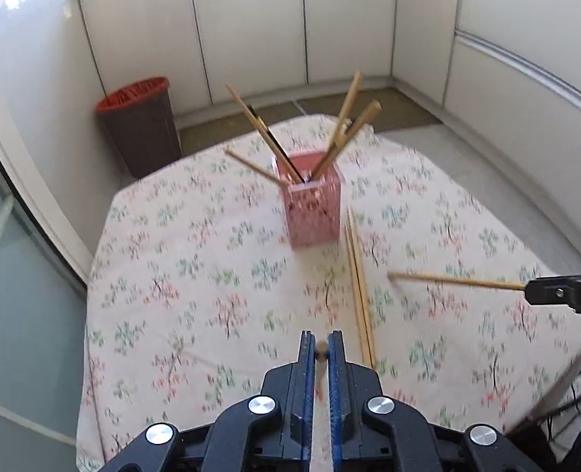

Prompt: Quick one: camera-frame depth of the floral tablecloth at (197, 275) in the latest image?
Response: 0.421 meters

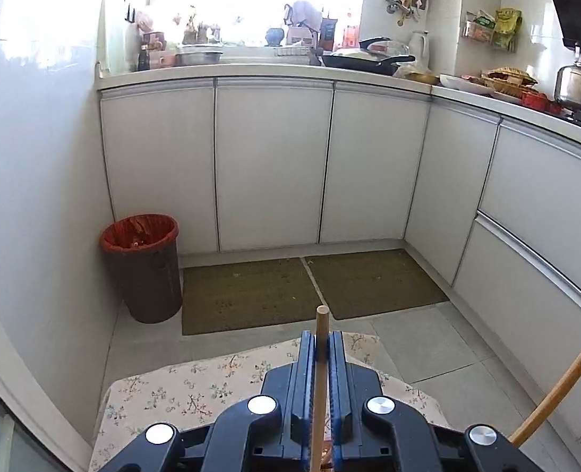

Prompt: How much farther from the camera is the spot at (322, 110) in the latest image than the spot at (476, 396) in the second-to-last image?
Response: 0.815 meters

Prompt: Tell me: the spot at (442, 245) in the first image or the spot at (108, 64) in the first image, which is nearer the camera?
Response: the spot at (442, 245) in the first image

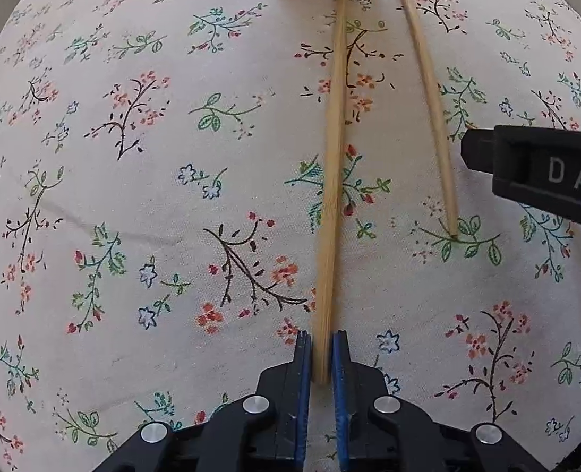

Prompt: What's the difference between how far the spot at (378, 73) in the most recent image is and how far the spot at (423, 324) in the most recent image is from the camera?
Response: 0.030 meters

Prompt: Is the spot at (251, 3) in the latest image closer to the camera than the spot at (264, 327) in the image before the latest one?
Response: yes

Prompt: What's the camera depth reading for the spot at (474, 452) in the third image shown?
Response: 0.053 meters

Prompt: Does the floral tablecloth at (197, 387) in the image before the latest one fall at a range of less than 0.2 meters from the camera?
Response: no

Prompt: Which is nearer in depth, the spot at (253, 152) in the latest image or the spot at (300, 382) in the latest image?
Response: the spot at (300, 382) in the latest image

